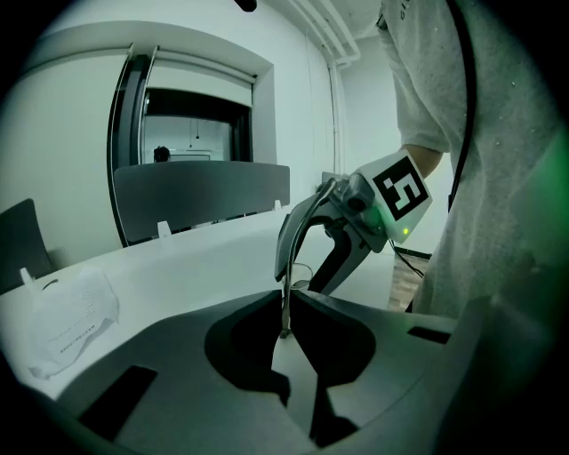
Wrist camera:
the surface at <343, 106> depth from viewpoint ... 144 centimeters
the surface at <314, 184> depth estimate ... 127 centimeters
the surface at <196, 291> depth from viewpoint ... 18 centimeters
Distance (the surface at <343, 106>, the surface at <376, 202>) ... 226 centimeters
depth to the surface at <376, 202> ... 12 centimeters
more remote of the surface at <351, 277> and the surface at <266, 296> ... the surface at <351, 277>
